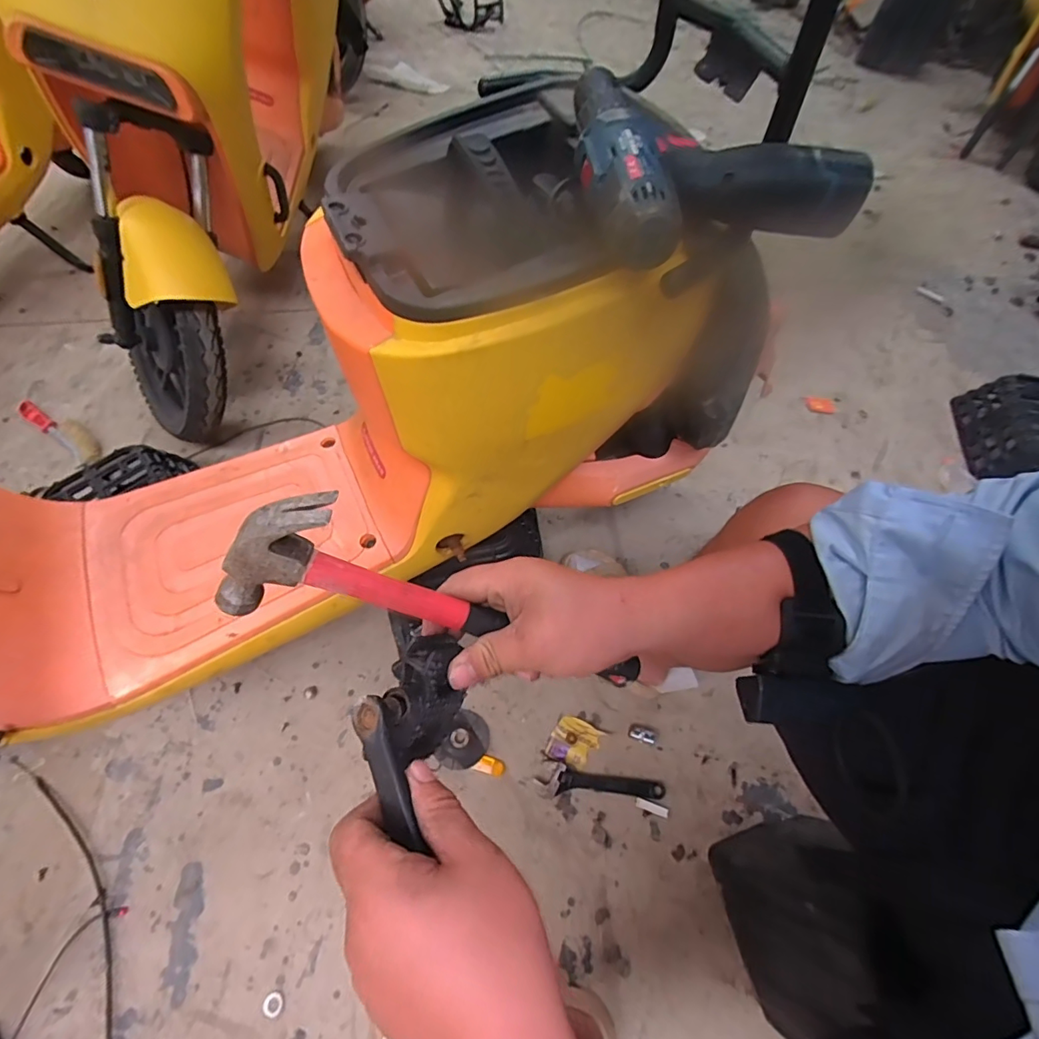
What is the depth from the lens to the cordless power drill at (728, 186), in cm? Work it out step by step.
Edge pixels: (574, 92), (871, 190)
Actual size across the view ≈ 23.9 cm
Size in the image = sqrt((871 - 574)^2 + (190 - 92)^2) = 313 px
Focal length ≈ 490 px
Depth = focal length * actual size / size in the image = 490 * 23.9 / 313 = 37.4 cm
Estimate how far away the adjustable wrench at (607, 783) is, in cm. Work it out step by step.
Edge pixels: (533, 777), (664, 784)
Actual size across the view ≈ 20.4 cm
Size in the image = sqrt((664 - 533)^2 + (784 - 777)^2) = 131 px
Depth = focal length * actual size / size in the image = 490 * 20.4 / 131 = 76.3 cm
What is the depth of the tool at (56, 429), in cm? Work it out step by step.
Edge pixels: (25, 400), (98, 459)
Actual size across the view ≈ 20.4 cm
Size in the image = sqrt((98 - 25)^2 + (459 - 400)^2) = 94 px
Depth = focal length * actual size / size in the image = 490 * 20.4 / 94 = 106.3 cm
